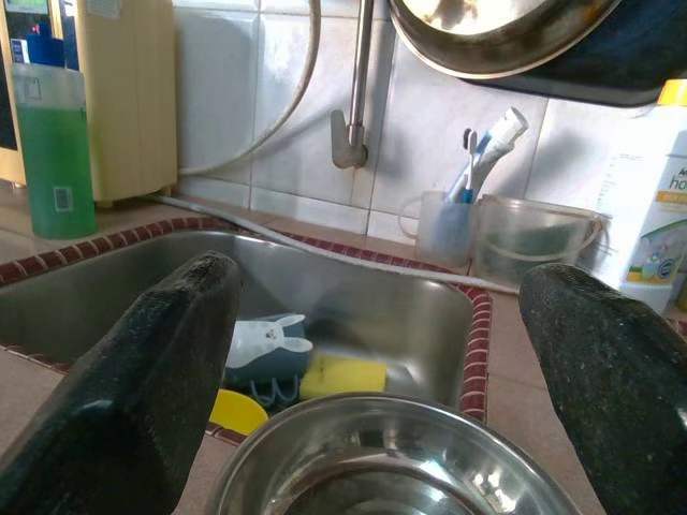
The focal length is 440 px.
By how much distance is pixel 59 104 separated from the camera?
1.386 feet

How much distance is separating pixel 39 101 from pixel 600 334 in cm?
50.7

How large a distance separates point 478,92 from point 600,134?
148 millimetres

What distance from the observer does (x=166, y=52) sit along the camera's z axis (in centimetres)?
59.6

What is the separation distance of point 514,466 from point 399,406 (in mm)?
59

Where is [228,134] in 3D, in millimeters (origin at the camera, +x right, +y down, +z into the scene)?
(-175, -174, 650)

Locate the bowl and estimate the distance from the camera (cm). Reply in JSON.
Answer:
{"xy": [396, 462], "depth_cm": 21.4}

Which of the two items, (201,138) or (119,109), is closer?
(119,109)

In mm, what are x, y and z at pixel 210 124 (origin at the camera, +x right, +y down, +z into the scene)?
(-202, -190, 655)

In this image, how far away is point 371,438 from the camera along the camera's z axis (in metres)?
0.216

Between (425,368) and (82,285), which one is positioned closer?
(82,285)

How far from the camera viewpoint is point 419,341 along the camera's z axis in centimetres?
52.5

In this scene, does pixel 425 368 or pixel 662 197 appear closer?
pixel 662 197

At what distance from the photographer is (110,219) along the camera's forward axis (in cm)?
53.8

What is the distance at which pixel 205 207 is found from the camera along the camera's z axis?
0.609m

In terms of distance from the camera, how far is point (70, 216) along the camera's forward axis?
45.8 cm

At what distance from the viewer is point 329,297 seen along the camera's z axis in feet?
1.834

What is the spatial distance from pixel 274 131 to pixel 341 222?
0.158m
